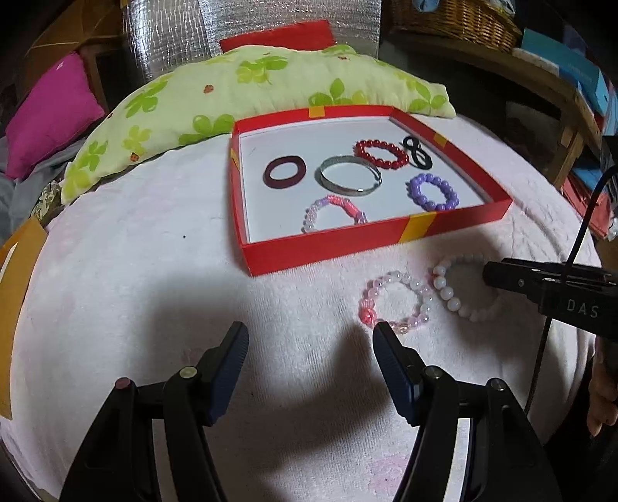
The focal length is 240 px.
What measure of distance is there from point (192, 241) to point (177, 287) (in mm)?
47

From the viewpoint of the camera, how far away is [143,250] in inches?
7.26

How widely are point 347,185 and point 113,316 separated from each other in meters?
0.240

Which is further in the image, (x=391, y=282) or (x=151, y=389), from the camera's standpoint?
(x=391, y=282)

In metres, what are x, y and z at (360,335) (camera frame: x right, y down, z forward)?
(0.031, 0.042, 0.136)

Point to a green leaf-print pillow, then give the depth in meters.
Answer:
(231, 96), 0.303 meters

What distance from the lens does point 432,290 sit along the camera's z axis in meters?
0.150

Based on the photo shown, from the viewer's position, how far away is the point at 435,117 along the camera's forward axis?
41.0 cm

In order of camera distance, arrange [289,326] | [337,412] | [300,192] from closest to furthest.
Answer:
[337,412] → [289,326] → [300,192]

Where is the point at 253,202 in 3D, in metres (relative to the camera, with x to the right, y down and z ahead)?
(-0.050, -0.058, 0.208)

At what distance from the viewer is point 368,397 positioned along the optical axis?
11.4 cm

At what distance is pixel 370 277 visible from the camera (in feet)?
0.518

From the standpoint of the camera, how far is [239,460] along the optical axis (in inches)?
3.69

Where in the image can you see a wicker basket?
[456,19]

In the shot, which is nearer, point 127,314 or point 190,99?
point 127,314

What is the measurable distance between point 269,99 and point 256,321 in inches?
14.08

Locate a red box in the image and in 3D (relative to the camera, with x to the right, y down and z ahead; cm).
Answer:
[328, 247], at (1.3, -1.2, 15.6)

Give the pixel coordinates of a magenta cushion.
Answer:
(50,115)

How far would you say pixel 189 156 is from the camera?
29.8cm

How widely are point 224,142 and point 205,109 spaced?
0.076 m

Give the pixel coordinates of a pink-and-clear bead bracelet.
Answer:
(367, 313)

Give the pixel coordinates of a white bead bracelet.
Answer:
(443,290)

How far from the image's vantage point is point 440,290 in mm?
150
